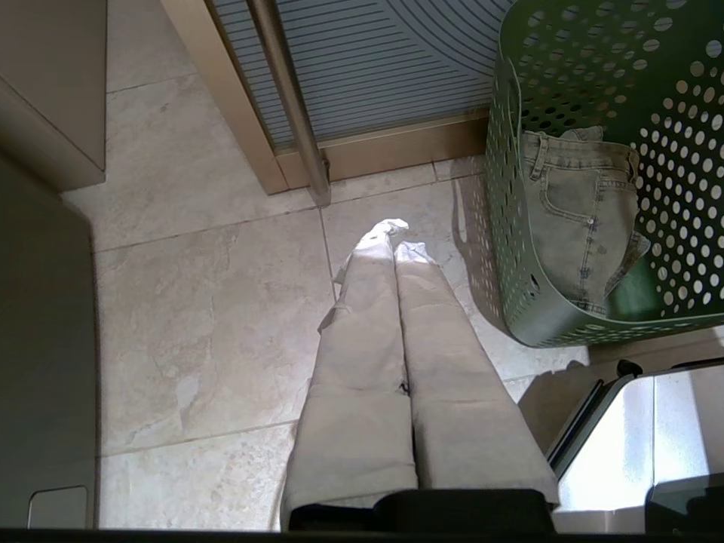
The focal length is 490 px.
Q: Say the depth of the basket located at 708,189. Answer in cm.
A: Estimated at 57.6 centimeters.
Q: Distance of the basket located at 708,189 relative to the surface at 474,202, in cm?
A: Estimated: 32.8 centimeters.
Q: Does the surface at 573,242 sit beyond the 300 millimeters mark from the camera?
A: yes
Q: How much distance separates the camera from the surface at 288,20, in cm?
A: 51.2 centimeters from the camera.
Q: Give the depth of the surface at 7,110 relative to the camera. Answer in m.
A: I'd estimate 0.619 meters.
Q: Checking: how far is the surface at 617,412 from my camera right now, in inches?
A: Depth: 18.0 inches.
